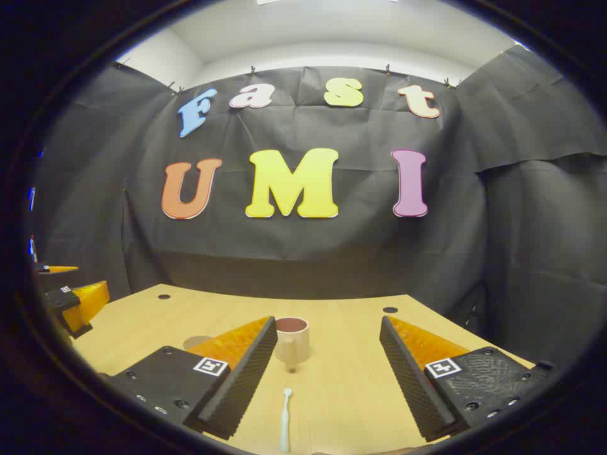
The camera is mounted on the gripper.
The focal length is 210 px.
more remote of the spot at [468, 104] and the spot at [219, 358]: The spot at [468, 104].
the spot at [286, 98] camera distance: 795 millimetres.
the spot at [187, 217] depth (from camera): 757 millimetres.
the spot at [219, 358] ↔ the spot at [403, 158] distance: 854 millimetres.
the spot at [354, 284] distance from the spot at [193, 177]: 841 millimetres.
